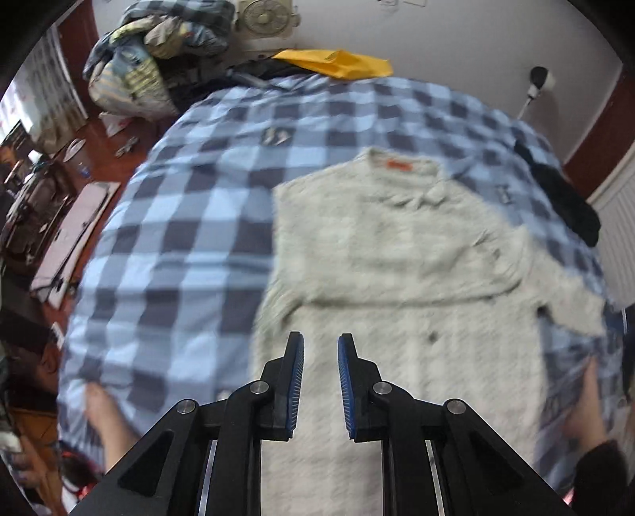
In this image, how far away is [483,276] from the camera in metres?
0.36

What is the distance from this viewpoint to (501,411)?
262 millimetres

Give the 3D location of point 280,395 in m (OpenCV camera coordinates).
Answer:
(-0.014, 0.040, 0.073)

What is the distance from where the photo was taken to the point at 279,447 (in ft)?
0.83

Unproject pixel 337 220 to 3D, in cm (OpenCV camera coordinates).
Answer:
(2.6, -9.1, 40.0)

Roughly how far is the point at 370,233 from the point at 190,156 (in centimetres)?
44.8

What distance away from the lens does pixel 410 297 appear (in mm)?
347

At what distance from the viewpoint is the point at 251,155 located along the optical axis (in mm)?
471

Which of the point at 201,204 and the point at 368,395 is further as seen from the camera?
the point at 201,204

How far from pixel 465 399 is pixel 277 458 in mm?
274

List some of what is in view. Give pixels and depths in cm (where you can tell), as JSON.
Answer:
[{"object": "bed", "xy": [178, 206], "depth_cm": 41.3}, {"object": "yellow cloth", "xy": [337, 63]}]

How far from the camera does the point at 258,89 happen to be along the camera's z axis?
632mm

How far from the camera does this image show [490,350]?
31.5 cm

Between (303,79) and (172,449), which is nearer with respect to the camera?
(172,449)

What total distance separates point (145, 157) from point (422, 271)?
177.5cm

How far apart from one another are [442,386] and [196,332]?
36.1 centimetres

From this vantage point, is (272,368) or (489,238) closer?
(272,368)

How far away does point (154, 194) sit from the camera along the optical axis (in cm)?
42.7
